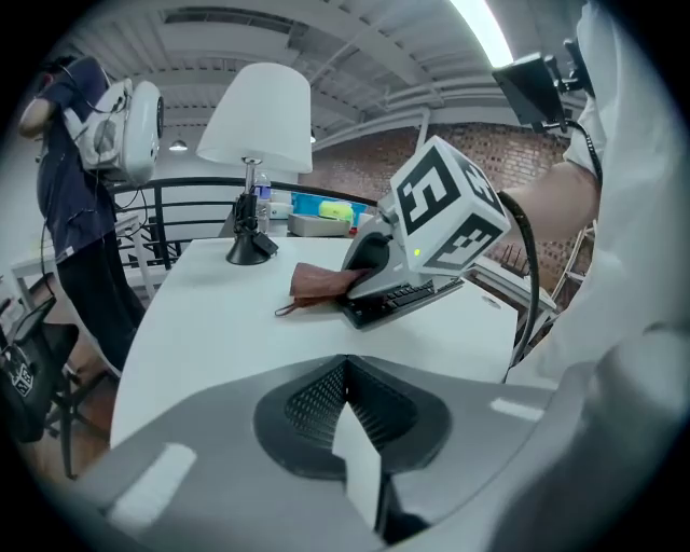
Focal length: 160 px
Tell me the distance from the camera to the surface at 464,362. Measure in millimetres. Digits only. 174
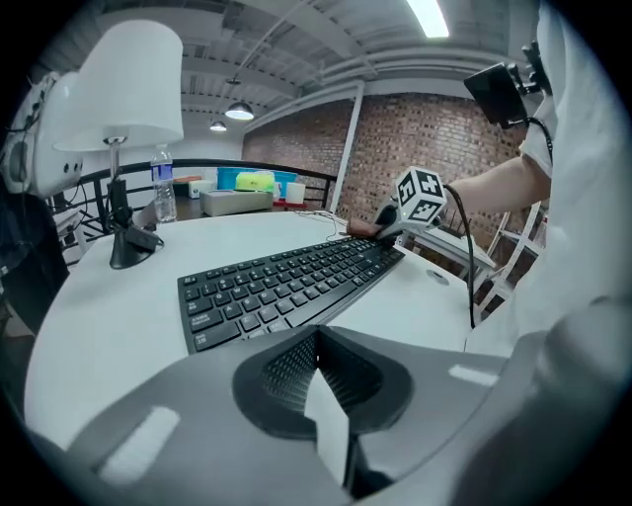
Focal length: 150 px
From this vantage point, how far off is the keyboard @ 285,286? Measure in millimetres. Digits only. 176
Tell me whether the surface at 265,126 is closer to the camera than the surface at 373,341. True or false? false
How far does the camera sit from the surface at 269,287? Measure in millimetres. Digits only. 165
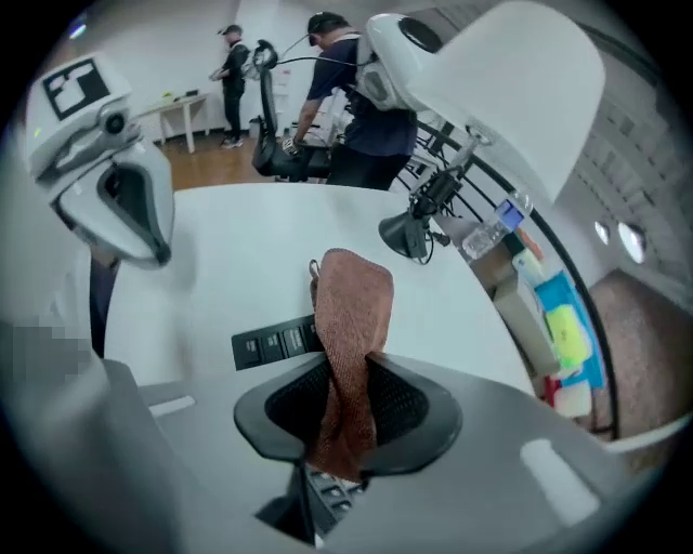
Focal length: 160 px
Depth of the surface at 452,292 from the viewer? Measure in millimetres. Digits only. 249
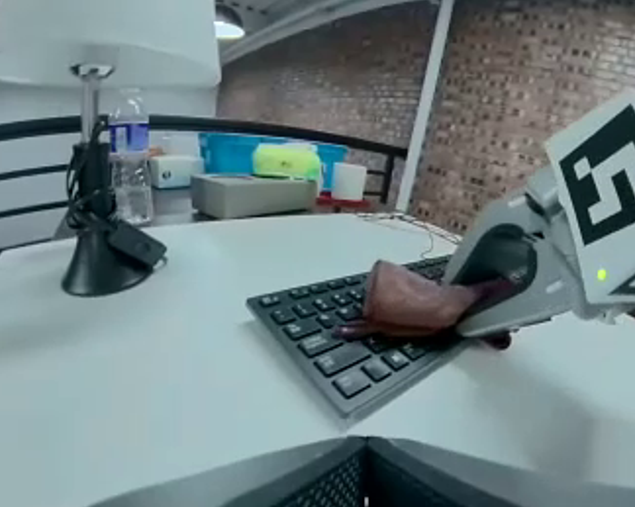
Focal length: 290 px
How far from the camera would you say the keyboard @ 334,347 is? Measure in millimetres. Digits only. 191
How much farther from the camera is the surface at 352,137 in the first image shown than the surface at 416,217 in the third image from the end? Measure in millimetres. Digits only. 2855
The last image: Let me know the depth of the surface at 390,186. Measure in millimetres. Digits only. 2625
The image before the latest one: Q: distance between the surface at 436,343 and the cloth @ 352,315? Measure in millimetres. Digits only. 153
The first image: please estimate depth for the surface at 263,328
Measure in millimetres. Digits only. 172
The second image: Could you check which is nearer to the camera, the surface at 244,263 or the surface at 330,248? surface at 244,263
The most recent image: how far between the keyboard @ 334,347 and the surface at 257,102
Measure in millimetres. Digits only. 5158
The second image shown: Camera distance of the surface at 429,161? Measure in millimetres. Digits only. 1316
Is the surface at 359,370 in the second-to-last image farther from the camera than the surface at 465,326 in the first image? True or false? false
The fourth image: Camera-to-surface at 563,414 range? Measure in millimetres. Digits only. 152
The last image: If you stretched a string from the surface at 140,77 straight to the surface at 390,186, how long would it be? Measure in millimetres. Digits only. 2553
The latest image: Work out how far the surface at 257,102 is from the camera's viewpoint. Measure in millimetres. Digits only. 4602
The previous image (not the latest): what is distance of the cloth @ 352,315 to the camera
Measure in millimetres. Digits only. 104
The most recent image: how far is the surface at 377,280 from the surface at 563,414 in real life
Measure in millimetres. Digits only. 176
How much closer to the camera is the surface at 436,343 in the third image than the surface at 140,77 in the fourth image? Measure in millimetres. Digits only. 62
